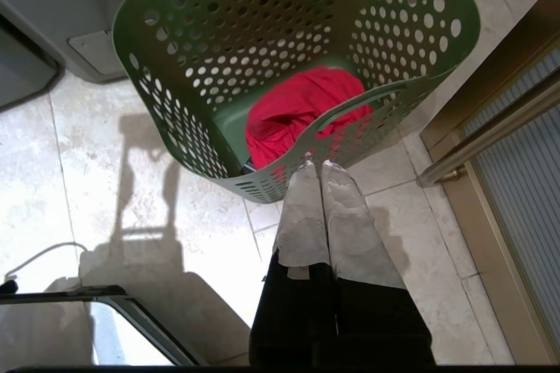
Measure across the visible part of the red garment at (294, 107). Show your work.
Physical size ~ 23.8 cm
Edge pixels: (247, 145), (344, 70)
Apparent size = sqrt((344 - 247)**2 + (145 - 70)**2) = 123 px
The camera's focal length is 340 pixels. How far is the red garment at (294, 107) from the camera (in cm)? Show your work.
Depth = focal length * physical size / apparent size = 340 * 23.8 / 123 = 65.8 cm
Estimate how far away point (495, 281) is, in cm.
58.8
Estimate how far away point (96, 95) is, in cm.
70.3
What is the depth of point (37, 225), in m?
0.65
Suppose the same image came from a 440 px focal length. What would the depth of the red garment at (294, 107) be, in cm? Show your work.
Depth = focal length * physical size / apparent size = 440 * 23.8 / 123 = 85.1 cm
